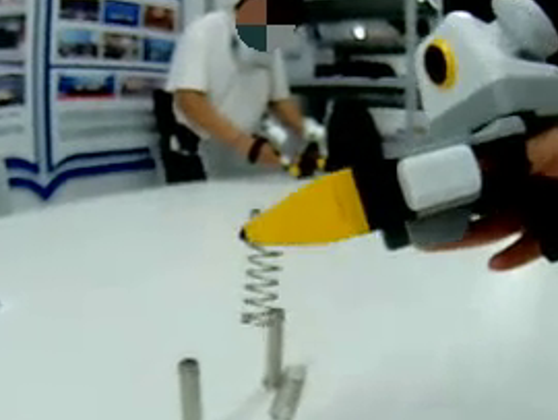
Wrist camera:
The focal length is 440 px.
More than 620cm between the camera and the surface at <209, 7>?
No
